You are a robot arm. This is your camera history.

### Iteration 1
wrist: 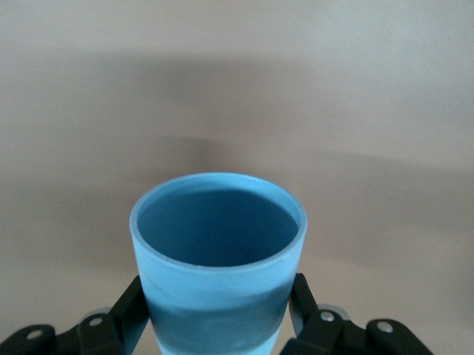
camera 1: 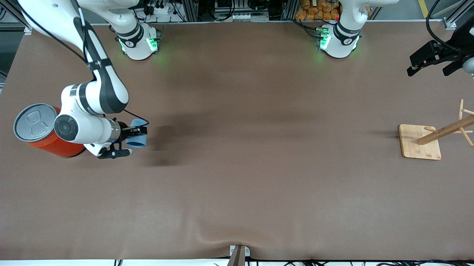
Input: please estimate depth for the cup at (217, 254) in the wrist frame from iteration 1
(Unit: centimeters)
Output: 18.0 cm
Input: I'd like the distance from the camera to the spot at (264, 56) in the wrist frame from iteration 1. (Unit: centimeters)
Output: 22.4 cm

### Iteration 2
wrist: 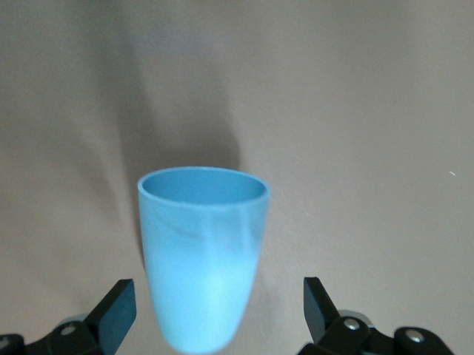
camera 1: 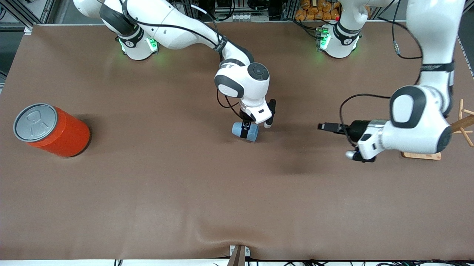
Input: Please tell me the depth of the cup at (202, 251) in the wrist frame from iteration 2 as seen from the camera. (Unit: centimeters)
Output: 15.9 cm
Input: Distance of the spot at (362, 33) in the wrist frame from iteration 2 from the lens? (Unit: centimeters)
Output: 21.5 cm
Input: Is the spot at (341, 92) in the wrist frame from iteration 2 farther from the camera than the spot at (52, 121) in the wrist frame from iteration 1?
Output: No
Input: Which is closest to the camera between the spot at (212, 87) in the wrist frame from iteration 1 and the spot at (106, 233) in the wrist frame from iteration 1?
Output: The spot at (212, 87) in the wrist frame from iteration 1
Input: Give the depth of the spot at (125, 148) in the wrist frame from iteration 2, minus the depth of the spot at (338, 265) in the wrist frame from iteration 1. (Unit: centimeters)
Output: -9.6 cm
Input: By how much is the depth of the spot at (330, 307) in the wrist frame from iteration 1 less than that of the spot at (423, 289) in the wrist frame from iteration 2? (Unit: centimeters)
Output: 15.1 cm
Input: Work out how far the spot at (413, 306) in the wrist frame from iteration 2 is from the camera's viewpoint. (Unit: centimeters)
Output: 26.7 cm
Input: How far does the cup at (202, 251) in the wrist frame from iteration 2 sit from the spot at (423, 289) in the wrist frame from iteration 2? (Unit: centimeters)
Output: 22.8 cm
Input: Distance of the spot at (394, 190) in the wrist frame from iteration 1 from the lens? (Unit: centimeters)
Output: 25.6 cm
